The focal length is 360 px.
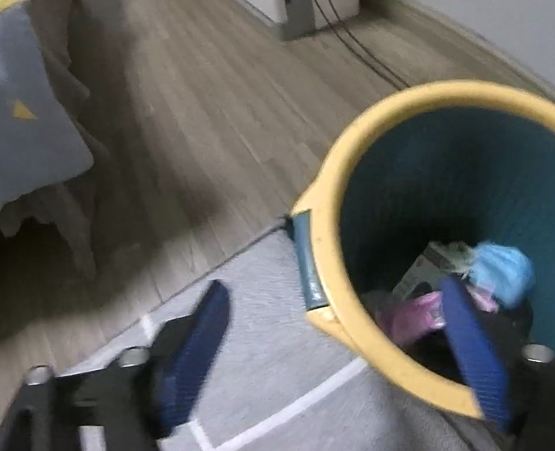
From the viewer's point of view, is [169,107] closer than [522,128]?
No

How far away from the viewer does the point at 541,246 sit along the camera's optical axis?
0.308m

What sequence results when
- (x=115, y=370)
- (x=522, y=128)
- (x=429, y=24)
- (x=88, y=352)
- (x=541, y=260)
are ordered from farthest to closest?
(x=429, y=24) > (x=88, y=352) > (x=541, y=260) > (x=522, y=128) > (x=115, y=370)

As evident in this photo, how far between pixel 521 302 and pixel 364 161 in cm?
26.1

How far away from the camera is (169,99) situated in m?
0.747

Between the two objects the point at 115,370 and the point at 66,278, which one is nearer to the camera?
the point at 115,370

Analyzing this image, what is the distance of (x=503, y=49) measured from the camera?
1.742ft

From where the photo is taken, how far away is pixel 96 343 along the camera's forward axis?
0.497 meters

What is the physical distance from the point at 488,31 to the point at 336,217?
24.00 inches

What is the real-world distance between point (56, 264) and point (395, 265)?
583mm

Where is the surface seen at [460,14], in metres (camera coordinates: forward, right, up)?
(0.575, 0.362, 0.433)

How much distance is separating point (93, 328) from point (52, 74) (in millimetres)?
458

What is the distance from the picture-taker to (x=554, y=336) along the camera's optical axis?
0.251 metres

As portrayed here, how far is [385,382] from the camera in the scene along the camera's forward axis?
191 mm

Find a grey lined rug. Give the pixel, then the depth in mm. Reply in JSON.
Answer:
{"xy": [278, 437], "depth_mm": 192}

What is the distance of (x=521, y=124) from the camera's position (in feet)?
0.818

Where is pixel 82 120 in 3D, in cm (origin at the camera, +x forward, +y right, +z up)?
(78.6, -50.4, 24.5)

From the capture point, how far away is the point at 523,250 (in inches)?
13.26
